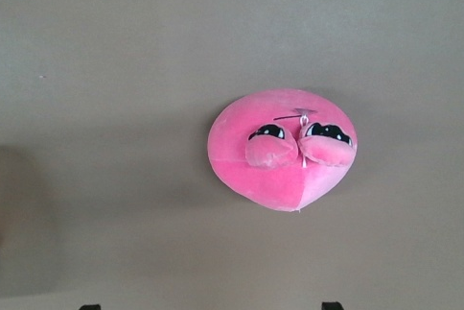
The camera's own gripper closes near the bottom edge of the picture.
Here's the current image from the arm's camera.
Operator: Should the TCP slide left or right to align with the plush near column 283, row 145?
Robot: Right.
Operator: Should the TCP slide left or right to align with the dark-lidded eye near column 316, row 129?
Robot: Right.
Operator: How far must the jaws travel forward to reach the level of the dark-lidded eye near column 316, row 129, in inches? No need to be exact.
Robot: 9 inches.
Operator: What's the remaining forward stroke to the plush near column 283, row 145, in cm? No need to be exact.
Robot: 20 centimeters.
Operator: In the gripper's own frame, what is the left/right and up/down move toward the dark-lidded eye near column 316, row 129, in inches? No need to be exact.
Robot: 4 inches to the right, then 3 inches up.
